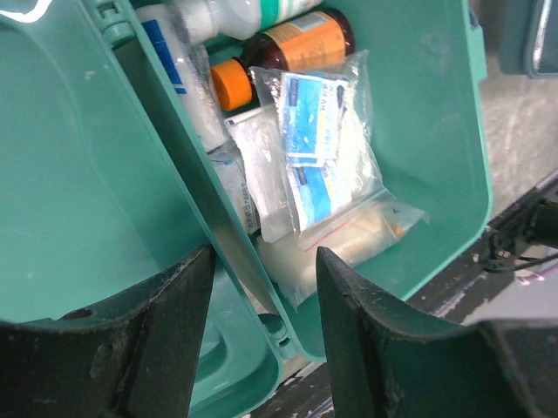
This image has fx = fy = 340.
The point at (532, 132) is less than 100 cm from camera, true? -> yes
What's the straight distance from the point at (515, 286) over to the point at (388, 267) (cm)? Round it. -> From the point at (515, 286) to the point at (388, 267) it is 43 cm.
What's the distance between the point at (288, 389) and the point at (532, 132) (cm)? Round it. -> Between the point at (288, 389) and the point at (532, 132), the distance is 45 cm.
I need to know: is the point at (288, 389) nearer the camera than the point at (515, 286) is? -> yes
